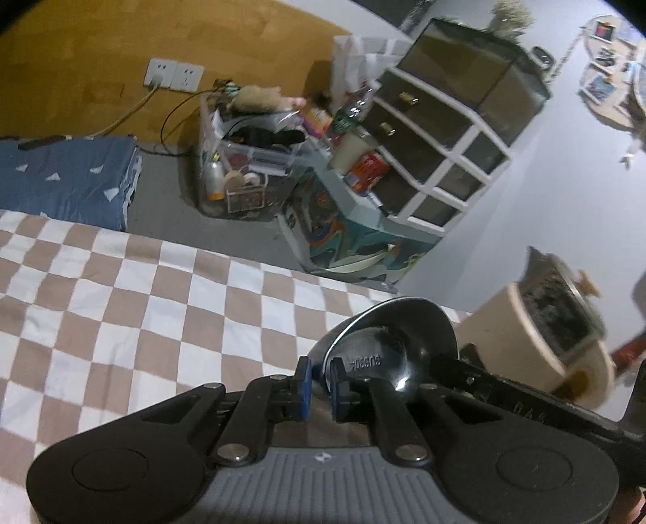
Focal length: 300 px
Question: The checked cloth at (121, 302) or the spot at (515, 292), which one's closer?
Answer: Weighing the spot at (515, 292) against the checked cloth at (121, 302) for camera distance, the nearer is the checked cloth at (121, 302).

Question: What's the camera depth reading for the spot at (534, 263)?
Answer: The image puts the spot at (534, 263) at a depth of 273 mm.

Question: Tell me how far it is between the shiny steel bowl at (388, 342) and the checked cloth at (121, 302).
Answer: The real-world distance between the shiny steel bowl at (388, 342) and the checked cloth at (121, 302) is approximately 232 mm.

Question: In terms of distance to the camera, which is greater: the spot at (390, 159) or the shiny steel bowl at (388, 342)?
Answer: Between the shiny steel bowl at (388, 342) and the spot at (390, 159), the one that lies farther from the camera is the spot at (390, 159).

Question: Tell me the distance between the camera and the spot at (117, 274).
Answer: Looking through the camera, the spot at (117, 274) is about 243 mm away.

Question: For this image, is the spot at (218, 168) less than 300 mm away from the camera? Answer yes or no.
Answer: no

